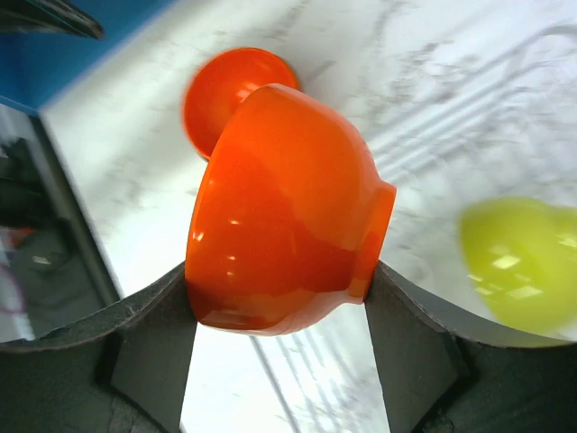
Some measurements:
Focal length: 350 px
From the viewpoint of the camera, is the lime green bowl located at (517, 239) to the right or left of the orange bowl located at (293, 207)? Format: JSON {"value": "right"}
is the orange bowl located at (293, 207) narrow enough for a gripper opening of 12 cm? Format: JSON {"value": true}
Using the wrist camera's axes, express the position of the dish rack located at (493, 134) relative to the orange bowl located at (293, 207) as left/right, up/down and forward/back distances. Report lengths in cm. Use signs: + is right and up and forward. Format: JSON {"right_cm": 20.2, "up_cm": 7.8, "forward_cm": 23.4}
